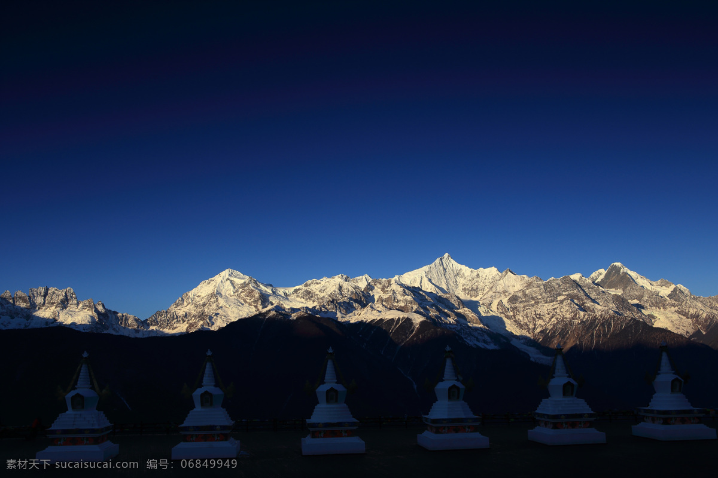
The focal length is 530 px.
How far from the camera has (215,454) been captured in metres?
34.4

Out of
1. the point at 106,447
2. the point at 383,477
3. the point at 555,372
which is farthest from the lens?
the point at 555,372

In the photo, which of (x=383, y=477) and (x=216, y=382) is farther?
(x=216, y=382)

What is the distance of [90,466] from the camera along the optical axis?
107 feet

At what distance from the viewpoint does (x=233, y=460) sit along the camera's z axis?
33.5 m

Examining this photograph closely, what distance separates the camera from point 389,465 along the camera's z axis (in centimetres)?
3138

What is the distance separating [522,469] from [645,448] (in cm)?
1276

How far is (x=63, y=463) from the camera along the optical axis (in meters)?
33.1

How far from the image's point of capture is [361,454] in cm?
3559

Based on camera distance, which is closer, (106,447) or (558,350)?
(106,447)

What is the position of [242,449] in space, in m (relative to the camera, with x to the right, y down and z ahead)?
(-8.48, 15.24, 38.12)

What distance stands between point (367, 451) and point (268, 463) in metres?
7.69

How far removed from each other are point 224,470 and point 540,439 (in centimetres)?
2309

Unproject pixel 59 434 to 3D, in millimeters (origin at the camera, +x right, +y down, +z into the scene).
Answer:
(-19389, 12648, 34062)

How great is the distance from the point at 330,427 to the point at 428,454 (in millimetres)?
6805

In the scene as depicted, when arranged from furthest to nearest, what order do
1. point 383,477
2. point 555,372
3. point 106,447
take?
point 555,372 > point 106,447 > point 383,477

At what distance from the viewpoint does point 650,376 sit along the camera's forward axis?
42.9 m

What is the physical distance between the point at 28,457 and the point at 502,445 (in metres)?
32.7

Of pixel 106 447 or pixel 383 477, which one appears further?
pixel 106 447

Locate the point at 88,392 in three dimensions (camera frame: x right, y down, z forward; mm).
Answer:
(-18478, 10474, 35906)

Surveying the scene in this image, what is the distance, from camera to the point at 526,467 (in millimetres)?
30188

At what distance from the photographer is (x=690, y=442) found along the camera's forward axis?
128ft

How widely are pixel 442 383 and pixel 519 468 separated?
33.6ft
